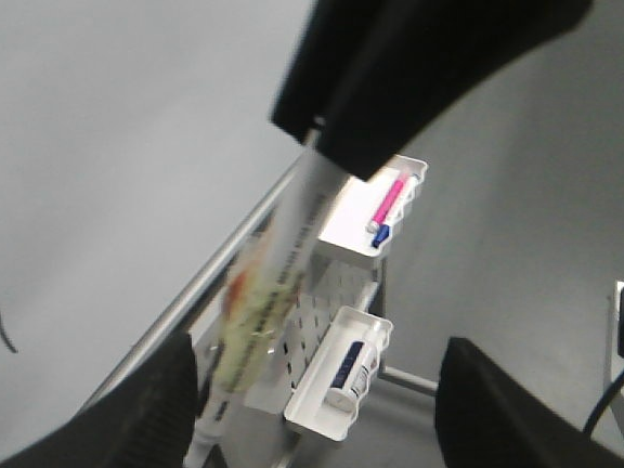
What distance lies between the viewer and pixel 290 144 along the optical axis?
0.485 metres

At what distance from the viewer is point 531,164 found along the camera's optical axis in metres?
1.576

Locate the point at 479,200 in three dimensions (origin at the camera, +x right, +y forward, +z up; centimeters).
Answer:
(46.9, 149.3, 9.3)

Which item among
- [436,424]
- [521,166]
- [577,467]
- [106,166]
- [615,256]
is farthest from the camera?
[521,166]

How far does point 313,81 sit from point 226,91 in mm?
260

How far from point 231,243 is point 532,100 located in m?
1.637

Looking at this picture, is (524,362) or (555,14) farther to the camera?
(524,362)

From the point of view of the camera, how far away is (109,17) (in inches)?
10.76

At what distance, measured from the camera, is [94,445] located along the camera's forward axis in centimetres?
7.2

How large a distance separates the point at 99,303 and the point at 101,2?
0.165 m

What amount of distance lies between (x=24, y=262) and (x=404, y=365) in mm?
1006

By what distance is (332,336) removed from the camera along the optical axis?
75.0 centimetres

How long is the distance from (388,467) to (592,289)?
648 mm

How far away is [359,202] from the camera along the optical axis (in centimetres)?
67.0

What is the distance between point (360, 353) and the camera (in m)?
0.706

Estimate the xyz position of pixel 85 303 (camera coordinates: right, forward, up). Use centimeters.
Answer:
(-12.9, 30.8, -4.0)

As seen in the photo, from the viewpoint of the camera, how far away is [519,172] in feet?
5.104

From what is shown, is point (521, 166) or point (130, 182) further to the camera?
point (521, 166)

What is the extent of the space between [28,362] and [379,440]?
91.2cm

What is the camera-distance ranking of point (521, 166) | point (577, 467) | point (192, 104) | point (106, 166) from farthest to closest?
point (521, 166) > point (192, 104) > point (106, 166) > point (577, 467)

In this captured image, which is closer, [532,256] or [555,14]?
[555,14]

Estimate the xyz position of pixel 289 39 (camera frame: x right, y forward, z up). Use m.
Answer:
(-0.018, 0.439, 0.161)

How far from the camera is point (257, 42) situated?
0.397 metres
